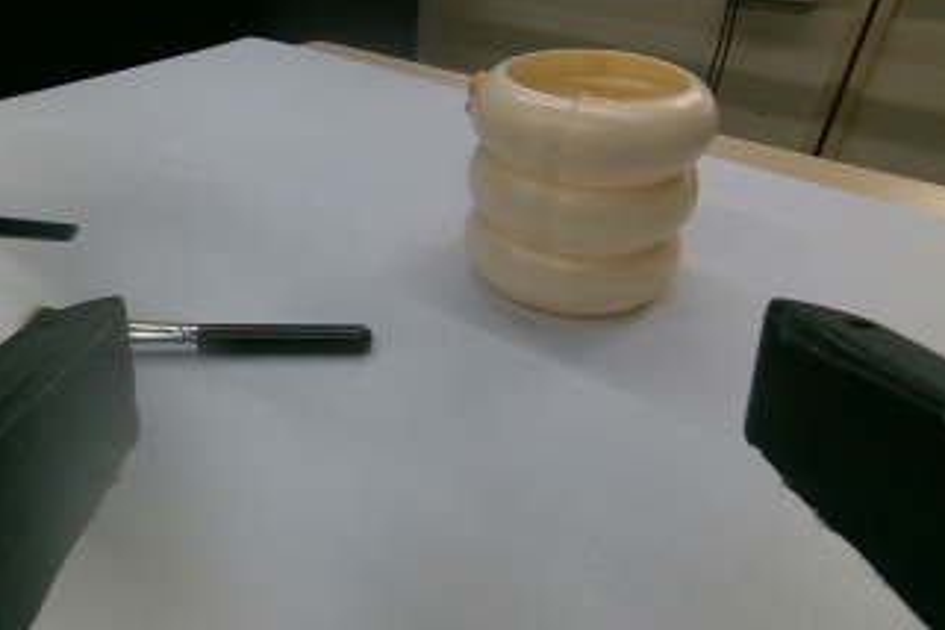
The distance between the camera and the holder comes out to 248 millimeters.
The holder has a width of 95 millimeters.
